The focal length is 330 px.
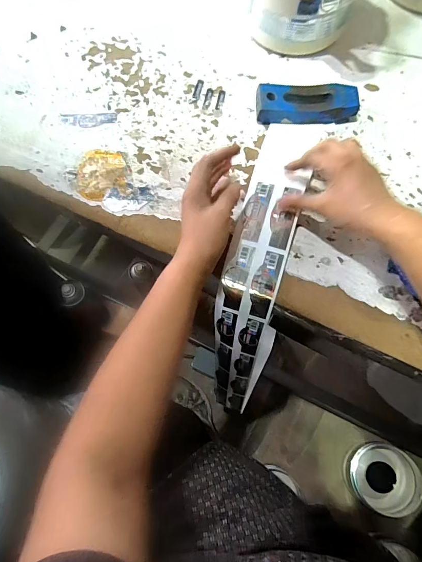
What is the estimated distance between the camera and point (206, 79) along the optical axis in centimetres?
52.0

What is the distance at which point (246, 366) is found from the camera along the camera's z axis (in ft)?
1.675

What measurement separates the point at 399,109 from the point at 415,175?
0.114 meters

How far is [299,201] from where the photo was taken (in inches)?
15.39

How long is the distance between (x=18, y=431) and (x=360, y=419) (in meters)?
0.787

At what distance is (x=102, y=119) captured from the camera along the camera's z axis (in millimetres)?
483

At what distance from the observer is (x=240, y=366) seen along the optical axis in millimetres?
520

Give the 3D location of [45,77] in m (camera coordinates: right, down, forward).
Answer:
(-0.252, -0.307, 0.503)

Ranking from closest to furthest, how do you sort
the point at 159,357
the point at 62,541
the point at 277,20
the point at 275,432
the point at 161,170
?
the point at 62,541 < the point at 159,357 < the point at 161,170 < the point at 277,20 < the point at 275,432

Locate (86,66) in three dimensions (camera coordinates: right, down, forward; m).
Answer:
(-0.193, -0.328, 0.517)

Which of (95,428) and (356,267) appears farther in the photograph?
(356,267)

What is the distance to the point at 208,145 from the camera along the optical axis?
1.547 feet

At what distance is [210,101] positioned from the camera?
0.503 metres

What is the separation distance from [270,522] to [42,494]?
0.284 meters

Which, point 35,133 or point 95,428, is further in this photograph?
point 35,133

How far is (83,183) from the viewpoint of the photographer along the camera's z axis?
0.436 metres

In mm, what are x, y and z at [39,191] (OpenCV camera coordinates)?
(-229, -118, 431)

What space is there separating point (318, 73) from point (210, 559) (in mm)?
676

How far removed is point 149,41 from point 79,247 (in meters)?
0.684

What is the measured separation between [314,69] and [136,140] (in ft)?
0.966

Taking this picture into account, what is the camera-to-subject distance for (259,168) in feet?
1.460

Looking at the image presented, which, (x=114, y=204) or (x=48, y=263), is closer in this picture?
(x=114, y=204)

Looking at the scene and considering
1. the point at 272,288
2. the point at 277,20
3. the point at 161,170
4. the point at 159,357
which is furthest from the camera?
the point at 277,20
